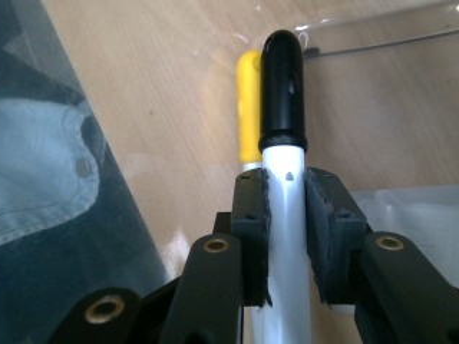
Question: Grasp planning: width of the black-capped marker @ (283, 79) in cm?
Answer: 1.4

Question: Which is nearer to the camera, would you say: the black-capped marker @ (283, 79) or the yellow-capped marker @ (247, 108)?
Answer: black-capped marker

